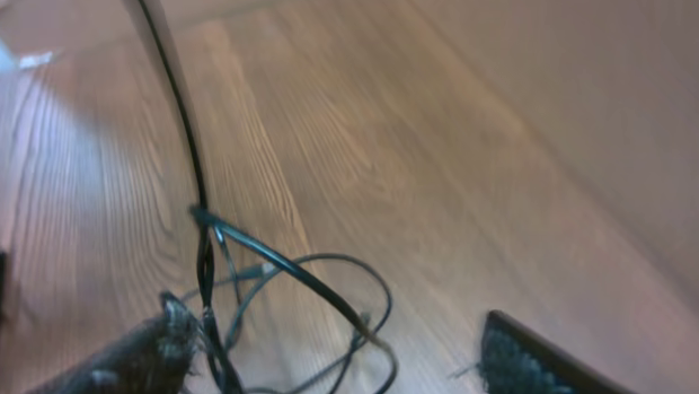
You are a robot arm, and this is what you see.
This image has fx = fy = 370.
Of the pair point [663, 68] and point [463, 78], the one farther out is point [463, 78].
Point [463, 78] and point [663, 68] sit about 12 inches from each other.
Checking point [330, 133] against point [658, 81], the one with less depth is point [658, 81].
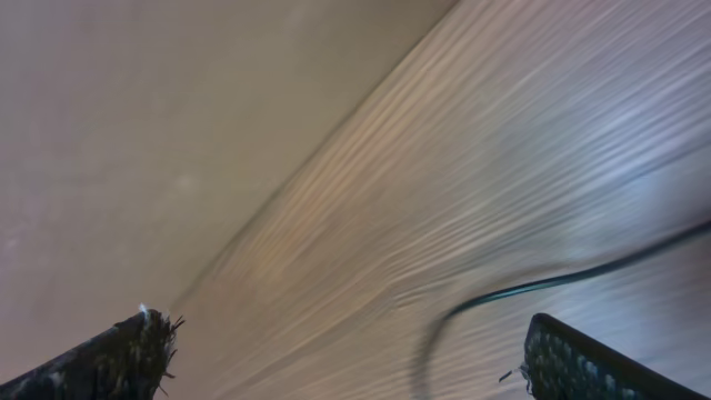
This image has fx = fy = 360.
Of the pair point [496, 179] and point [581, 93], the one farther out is point [496, 179].
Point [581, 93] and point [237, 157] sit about 11 inches from each other.
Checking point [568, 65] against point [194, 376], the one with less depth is point [568, 65].
